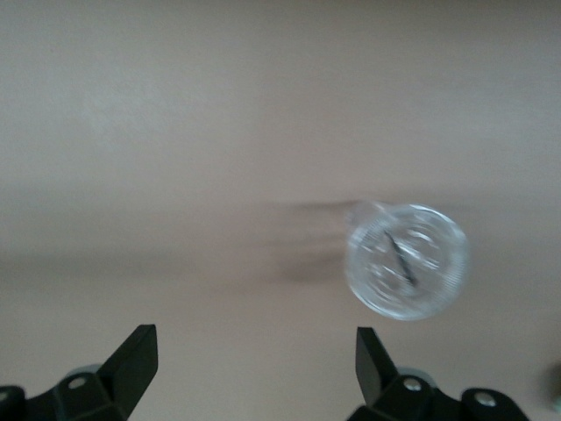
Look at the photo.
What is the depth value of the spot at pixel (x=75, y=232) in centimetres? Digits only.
41.8
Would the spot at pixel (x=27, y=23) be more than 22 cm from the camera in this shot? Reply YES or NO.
YES
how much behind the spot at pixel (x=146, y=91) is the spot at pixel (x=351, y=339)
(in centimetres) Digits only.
6.5
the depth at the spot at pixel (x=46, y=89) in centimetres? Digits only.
38.3
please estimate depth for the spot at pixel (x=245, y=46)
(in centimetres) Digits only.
37.5
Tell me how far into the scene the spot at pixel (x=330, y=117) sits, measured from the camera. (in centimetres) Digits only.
39.0
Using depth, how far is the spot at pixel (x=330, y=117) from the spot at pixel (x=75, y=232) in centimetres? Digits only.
34.1
